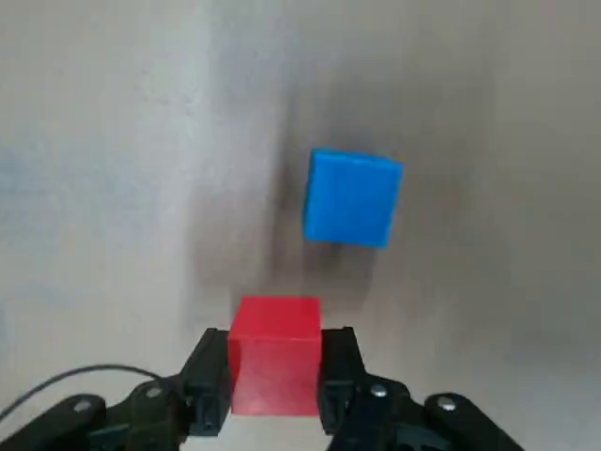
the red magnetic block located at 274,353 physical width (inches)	1.2
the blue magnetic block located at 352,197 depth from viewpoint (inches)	5.8
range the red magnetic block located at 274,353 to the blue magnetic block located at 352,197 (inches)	2.7
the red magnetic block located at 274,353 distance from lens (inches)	4.8
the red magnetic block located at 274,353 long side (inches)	1.8
